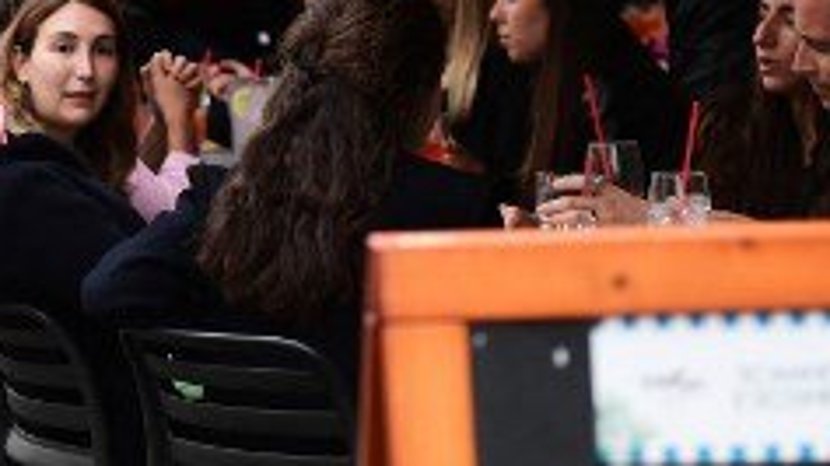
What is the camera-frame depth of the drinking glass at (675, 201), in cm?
612.9
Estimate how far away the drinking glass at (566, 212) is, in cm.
618.9
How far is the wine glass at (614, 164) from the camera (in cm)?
636.3
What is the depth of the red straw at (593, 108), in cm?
752.0
